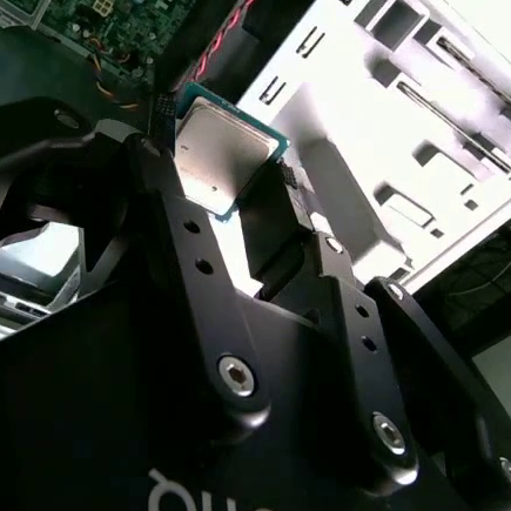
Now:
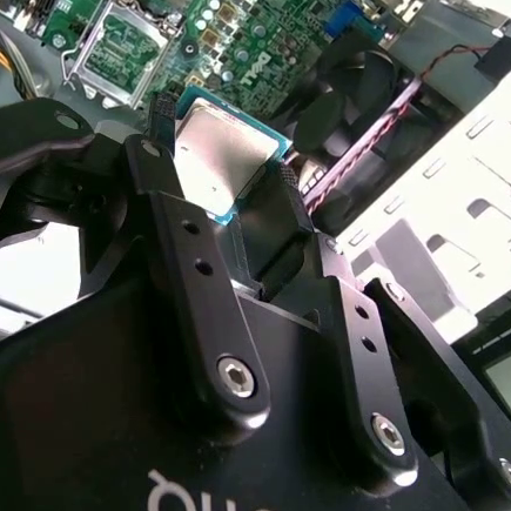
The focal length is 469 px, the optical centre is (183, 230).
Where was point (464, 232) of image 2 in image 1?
[412, 179]
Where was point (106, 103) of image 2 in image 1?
[2, 22]
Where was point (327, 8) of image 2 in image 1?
out of view
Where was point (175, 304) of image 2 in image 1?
on the gripper
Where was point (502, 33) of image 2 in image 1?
out of view
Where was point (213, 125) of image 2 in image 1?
moved
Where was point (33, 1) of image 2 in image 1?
out of view
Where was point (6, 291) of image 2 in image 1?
out of view
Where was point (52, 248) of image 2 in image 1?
out of view
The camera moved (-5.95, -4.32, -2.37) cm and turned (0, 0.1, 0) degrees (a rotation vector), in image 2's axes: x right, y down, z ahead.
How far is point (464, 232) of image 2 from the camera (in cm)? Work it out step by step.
Match in image 1: (412, 179)
Lens distortion: small
With the camera's turn undone = (412, 179) rotated by (0, -0.1, 0) degrees = (411, 179)
Shift in x = 411 - 464 = -53 px
Pixels from centre = 411 - 183 = 228 px
Depth = (focal length * move right - pixels from centre * move ahead) / shift = (469 * (-5.95) - 228 * (-2.37)) / (-53) = (-2790.55 - (-540.36)) / (-53) = -2250.19 / (-53) = 42.5 cm
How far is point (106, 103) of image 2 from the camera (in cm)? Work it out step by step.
Match in image 1: (2, 22)
Lens distortion: small
With the camera's turn undone = (2, 22) rotated by (0, -0.1, 0) degrees = (1, 22)
Shift in x = 1 - 106 = -105 px
Pixels from centre = 1 - 183 = -182 px
Depth = (focal length * move right - pixels from centre * move ahead) / shift = (469 * (-5.95) - (-182) * (-2.37)) / (-105) = (-2790.55 - 431.34) / (-105) = -3221.89 / (-105) = 30.7 cm
